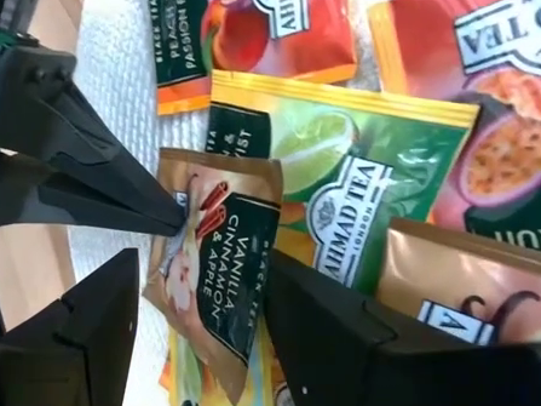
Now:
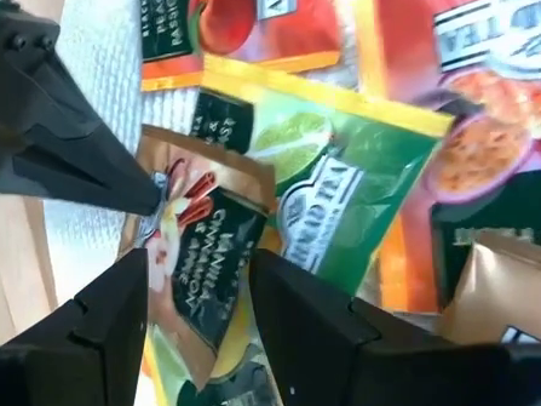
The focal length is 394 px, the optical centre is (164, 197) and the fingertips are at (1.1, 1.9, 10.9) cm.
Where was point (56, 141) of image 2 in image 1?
[79, 167]
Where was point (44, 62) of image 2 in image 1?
[63, 93]
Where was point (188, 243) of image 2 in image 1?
[208, 253]
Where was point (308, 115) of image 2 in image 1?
[326, 118]
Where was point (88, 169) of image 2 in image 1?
[111, 192]
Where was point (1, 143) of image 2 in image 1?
[27, 173]
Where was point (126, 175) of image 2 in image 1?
[148, 196]
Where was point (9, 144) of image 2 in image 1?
[34, 174]
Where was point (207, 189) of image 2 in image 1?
[221, 198]
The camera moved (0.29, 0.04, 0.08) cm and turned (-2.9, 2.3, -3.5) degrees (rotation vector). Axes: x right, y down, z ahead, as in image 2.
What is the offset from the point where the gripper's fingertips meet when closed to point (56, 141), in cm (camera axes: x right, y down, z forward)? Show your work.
In image 1: (79, 167)
Lens distortion: small
Corrected for the turn = (79, 167) rotated by (2.9, -2.3, 3.5) degrees = (64, 141)
Shift in x = 64 − 56 = 8 px, too small to triangulate
Depth by eye ≈ 13.7 cm
Right of the camera = (x − centre x) × depth ÷ focal length = (56 − 164) × 13.7 ÷ 394 = -3.8 cm
Down from the camera = (y − centre y) × depth ÷ focal length = (141 − 197) × 13.7 ÷ 394 = -1.9 cm
Offset = (right, down, depth) − fingertips = (-3.8, -1.9, 13.7) − (1.1, 1.9, 10.9) = (-4.9, -3.8, 2.8) cm
Between the fingers? no
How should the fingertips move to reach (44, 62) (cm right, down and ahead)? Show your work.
In image 1: (63, 93)
Lens distortion: small
Corrected for the turn = (63, 93) rotated by (2.9, -2.3, 3.5) degrees = (52, 63)
Shift in x = 52 − 44 = 8 px, too small to triangulate
Depth by eye ≈ 13.7 cm
Right of the camera = (x − centre x) × depth ÷ focal length = (44 − 164) × 13.7 ÷ 394 = -4.2 cm
Down from the camera = (y − centre y) × depth ÷ focal length = (62 − 197) × 13.7 ÷ 394 = -4.7 cm
Offset = (right, down, depth) − fingertips = (-4.2, -4.7, 13.7) − (1.1, 1.9, 10.9) = (-5.3, -6.6, 2.8) cm
Between the fingers? no
